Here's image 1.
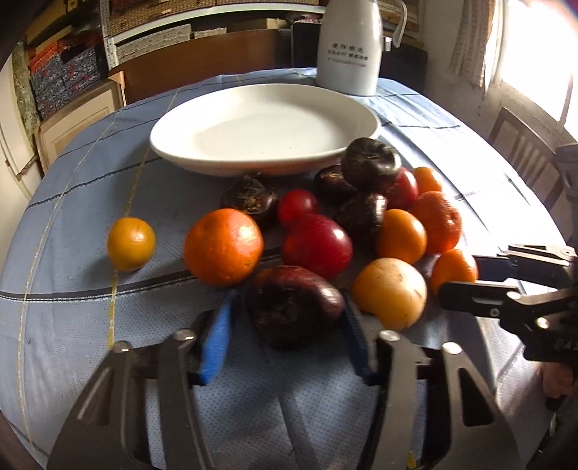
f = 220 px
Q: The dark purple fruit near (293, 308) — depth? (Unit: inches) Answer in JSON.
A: {"value_in": 3.8}
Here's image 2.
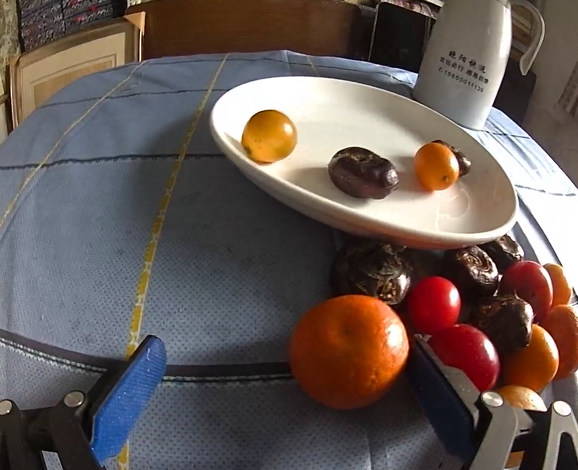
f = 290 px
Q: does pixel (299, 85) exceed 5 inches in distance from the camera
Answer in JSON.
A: {"value": true}
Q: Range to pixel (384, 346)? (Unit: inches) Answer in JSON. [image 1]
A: {"value_in": 2.8}
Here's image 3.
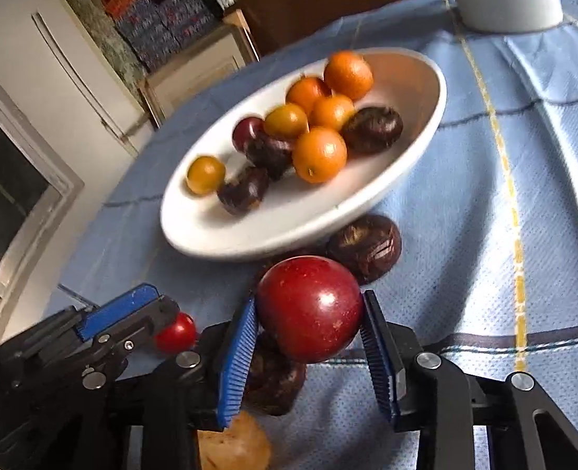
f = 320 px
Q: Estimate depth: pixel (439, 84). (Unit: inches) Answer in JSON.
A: {"value_in": 7.0}
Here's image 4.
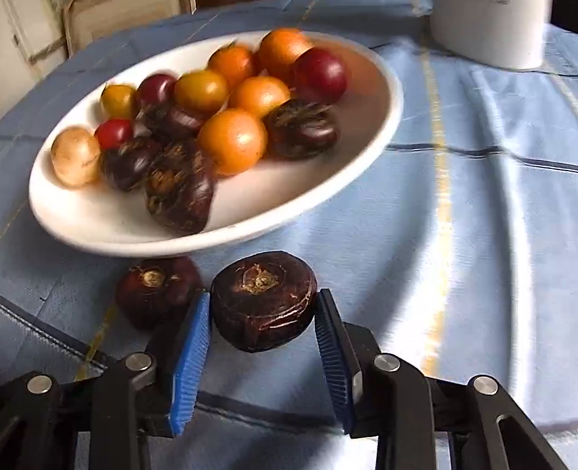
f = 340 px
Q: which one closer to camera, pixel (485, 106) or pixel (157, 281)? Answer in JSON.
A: {"value": "pixel (157, 281)"}
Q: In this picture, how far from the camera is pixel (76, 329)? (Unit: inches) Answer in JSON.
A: {"value_in": 5.9}
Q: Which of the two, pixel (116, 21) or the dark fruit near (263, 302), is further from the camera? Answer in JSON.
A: {"value": "pixel (116, 21)"}
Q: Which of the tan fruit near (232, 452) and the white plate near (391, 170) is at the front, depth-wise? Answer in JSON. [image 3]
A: {"value": "tan fruit"}
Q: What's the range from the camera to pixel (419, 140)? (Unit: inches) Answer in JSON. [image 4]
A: {"value_in": 8.0}
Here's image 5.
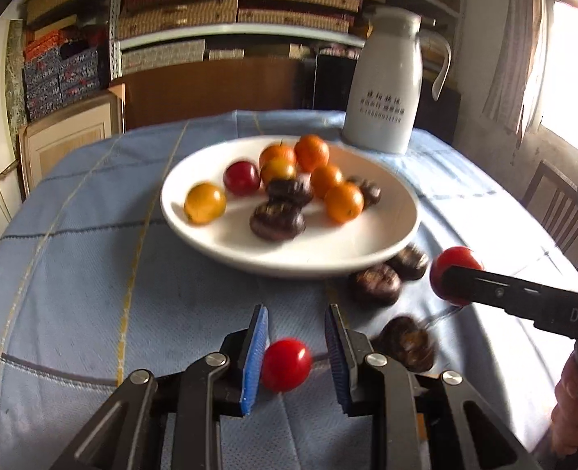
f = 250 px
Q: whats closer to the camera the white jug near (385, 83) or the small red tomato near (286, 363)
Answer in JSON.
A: {"value": "small red tomato"}
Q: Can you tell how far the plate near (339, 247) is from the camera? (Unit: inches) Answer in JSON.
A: {"value_in": 8.3}
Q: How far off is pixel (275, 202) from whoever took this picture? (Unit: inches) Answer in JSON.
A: {"value_in": 8.5}
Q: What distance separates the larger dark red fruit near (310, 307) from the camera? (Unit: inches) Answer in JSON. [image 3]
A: {"value_in": 4.1}
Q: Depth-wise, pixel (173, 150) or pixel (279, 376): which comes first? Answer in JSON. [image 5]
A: {"value": "pixel (279, 376)"}
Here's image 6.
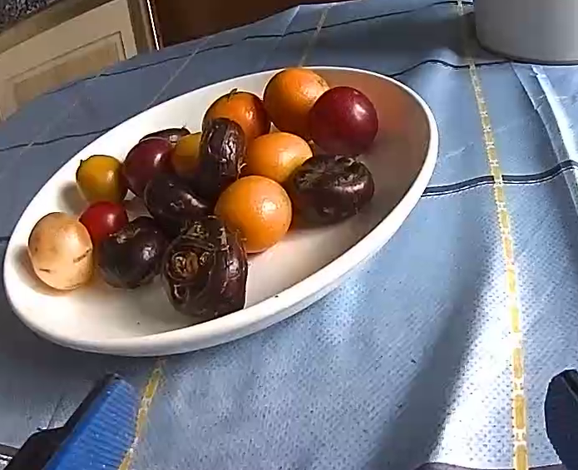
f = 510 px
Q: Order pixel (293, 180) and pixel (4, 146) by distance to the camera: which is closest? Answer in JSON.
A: {"value": "pixel (293, 180)"}
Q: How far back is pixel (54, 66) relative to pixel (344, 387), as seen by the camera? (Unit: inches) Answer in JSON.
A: {"value_in": 41.3}
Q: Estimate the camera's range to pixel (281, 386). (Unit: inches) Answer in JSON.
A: {"value_in": 7.8}
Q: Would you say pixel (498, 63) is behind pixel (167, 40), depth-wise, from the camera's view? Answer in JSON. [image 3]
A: {"value": false}
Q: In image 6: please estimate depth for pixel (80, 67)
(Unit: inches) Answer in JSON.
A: {"value_in": 48.4}
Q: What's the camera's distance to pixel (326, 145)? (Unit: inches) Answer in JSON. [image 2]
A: {"value_in": 9.3}
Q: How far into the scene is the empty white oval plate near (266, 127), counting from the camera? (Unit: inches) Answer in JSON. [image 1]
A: {"value_in": 9.7}
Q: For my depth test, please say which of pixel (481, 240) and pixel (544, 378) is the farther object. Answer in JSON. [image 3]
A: {"value": "pixel (481, 240)"}
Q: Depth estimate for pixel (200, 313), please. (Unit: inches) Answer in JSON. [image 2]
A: {"value_in": 5.0}
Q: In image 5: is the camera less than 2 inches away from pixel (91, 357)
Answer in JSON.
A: {"value": false}
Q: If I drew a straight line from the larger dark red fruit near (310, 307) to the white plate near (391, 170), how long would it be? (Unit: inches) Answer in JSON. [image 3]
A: {"value_in": 3.3}
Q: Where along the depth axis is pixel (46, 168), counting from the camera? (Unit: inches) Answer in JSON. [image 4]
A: {"value_in": 7.4}
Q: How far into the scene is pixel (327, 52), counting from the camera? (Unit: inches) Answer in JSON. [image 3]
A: {"value_in": 17.1}
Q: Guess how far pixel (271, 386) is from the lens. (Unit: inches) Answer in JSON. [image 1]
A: {"value_in": 3.8}
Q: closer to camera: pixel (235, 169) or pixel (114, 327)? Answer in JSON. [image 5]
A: {"value": "pixel (114, 327)"}
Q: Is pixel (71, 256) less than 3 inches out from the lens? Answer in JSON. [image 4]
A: {"value": false}
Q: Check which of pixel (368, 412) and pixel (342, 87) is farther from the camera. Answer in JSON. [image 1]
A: {"value": "pixel (342, 87)"}
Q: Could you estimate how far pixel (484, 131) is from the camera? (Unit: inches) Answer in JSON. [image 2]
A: {"value_in": 15.5}
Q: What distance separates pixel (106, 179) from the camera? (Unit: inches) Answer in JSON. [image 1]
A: {"value_in": 8.0}
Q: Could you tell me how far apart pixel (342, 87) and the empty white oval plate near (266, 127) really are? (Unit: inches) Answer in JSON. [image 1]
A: {"value_in": 10.2}
